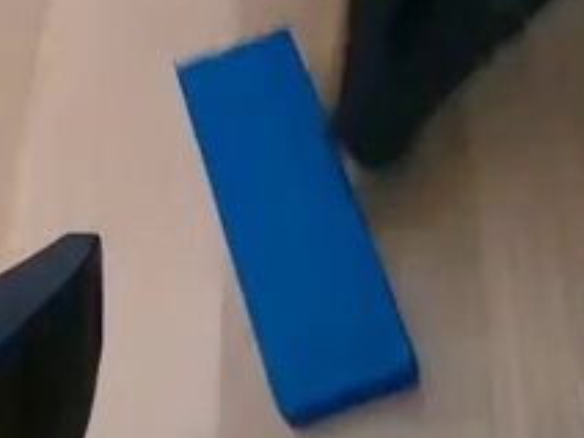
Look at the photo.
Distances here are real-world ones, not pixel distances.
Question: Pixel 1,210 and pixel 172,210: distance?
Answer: My estimate is 3.7 cm.

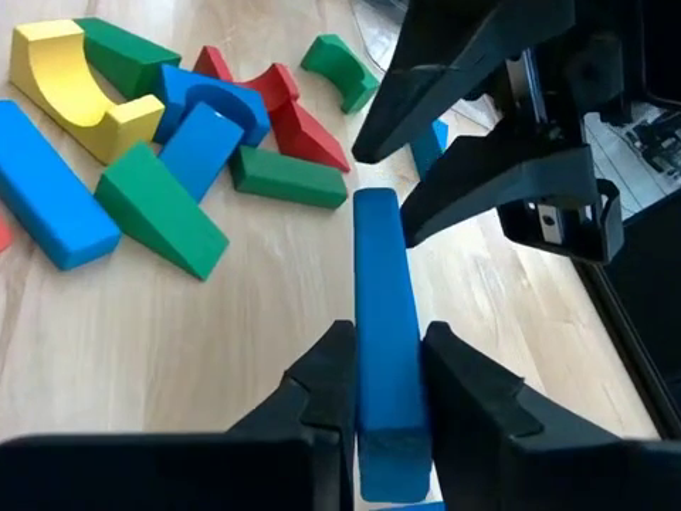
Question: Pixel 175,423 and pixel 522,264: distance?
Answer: My estimate is 35.0 cm.

